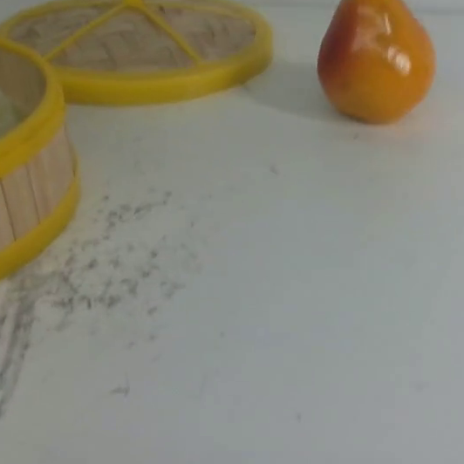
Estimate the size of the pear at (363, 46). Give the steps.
True span ≈ 8.0 cm
Opposite edges: (335, 8), (410, 111)
Span in the image = sqrt((410 - 335)^2 + (111 - 8)^2) = 127 px
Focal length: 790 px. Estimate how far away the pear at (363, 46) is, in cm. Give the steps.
Depth = focal length * true span / span in the image = 790 * 8.0 / 127 = 49.8 cm
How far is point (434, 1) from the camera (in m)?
0.730
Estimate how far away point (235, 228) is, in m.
0.427
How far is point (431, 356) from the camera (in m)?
0.341
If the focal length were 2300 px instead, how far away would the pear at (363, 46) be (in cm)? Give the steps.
Depth = focal length * true span / span in the image = 2300 * 8.0 / 127 = 144.9 cm
